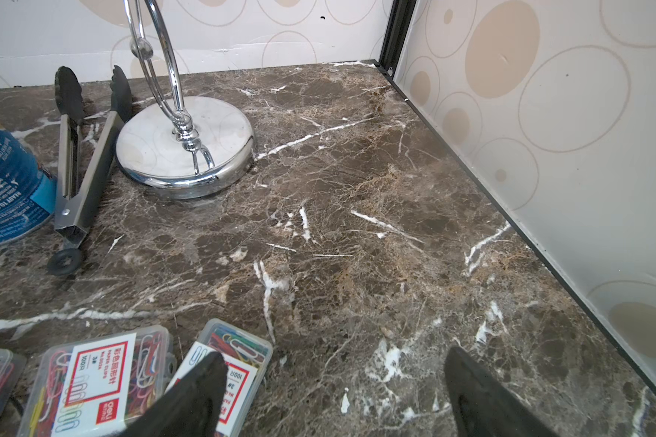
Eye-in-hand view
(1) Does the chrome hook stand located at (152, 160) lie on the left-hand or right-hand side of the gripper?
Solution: Left
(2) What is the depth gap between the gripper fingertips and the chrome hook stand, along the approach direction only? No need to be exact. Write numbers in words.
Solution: Nineteen centimetres
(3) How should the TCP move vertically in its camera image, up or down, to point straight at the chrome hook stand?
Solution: Up
